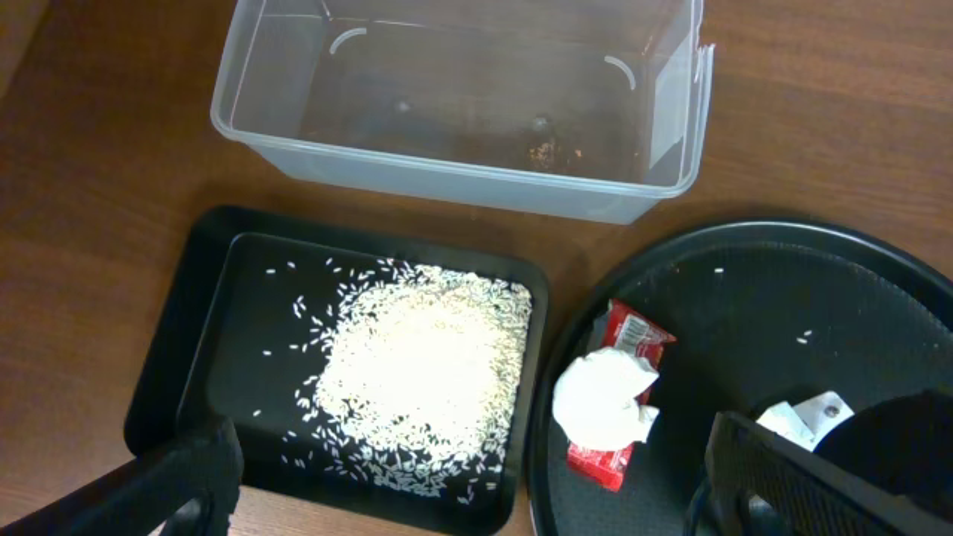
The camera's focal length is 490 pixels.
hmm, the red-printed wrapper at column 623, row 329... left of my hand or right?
right
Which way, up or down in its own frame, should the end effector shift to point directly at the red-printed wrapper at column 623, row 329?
down
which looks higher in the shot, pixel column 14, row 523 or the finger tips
the finger tips
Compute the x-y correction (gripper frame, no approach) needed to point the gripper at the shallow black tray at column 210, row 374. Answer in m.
0.207 left, 0.165 down
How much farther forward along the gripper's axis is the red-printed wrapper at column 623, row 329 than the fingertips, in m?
0.224
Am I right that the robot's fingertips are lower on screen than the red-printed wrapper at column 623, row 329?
yes
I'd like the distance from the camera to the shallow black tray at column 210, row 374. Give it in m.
0.373
